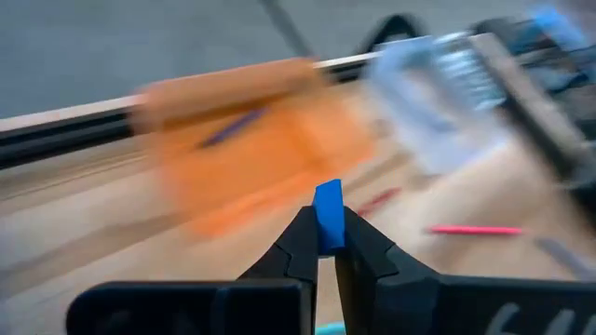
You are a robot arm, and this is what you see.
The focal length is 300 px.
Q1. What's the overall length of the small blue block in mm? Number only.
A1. 23

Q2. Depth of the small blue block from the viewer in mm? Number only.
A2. 95

